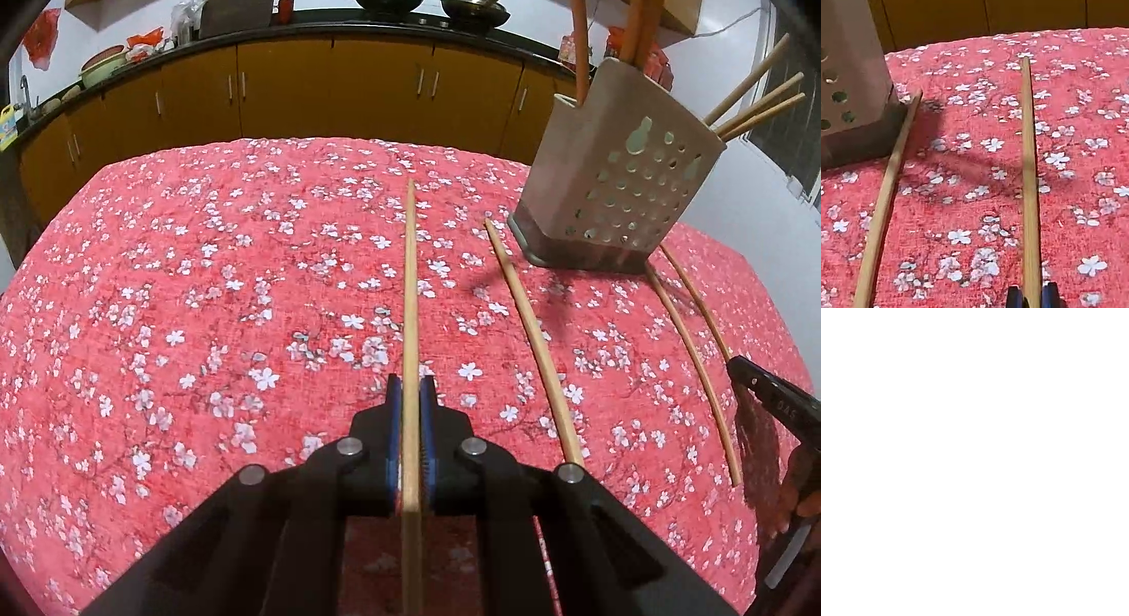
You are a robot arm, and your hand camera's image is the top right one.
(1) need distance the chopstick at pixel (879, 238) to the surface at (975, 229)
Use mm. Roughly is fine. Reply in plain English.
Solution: Straight line: 47 millimetres.
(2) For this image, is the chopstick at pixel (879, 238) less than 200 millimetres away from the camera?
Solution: Yes.
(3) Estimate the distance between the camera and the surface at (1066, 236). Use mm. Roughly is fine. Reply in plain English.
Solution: 142 millimetres from the camera.
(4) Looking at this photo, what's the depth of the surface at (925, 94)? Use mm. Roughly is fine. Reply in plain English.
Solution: Approximately 259 millimetres.
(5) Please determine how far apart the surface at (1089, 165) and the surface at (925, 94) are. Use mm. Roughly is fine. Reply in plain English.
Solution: About 139 millimetres, straight-line.
